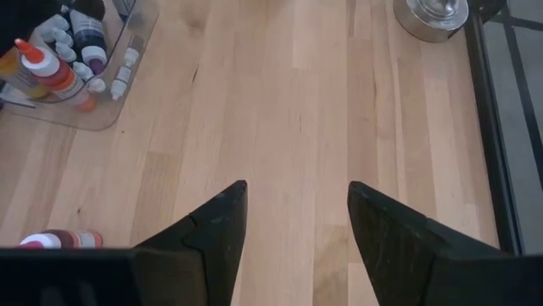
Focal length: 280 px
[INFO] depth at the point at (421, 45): 498mm
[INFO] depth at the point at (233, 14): 451mm
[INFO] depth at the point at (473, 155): 449mm
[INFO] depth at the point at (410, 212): 79mm
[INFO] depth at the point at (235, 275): 89mm
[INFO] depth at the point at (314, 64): 449mm
